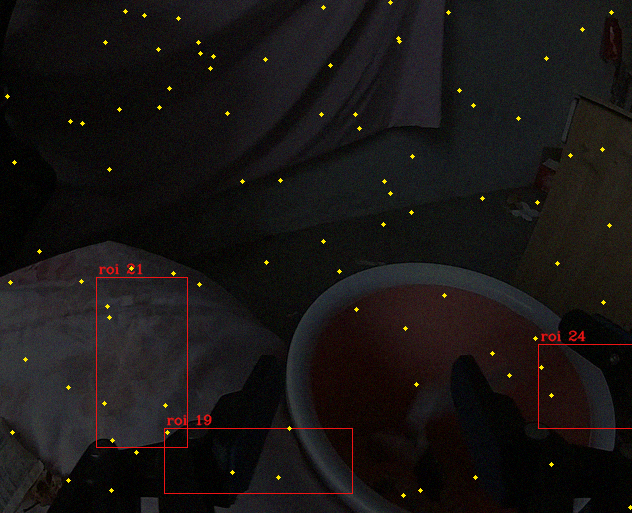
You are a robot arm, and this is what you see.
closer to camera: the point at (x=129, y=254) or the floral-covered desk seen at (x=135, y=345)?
Pretty sure it's the floral-covered desk seen at (x=135, y=345).

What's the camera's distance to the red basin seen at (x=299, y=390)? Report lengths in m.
The camera is 0.213 meters from the red basin seen at (x=299, y=390).

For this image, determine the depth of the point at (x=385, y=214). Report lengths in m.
Estimated at 1.449 meters.

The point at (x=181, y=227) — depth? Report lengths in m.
Looks like 1.051 meters.

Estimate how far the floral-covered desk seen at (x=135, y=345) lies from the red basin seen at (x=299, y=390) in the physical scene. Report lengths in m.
Best guess: 0.110 meters.

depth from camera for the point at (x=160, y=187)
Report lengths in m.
Approximately 0.895 meters.

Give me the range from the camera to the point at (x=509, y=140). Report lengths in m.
I'd say 1.616 meters.

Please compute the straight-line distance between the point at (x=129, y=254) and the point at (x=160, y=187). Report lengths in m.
Somewhere around 0.701 meters.

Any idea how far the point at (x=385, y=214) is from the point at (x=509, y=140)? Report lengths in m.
Around 0.903 meters, point to point.

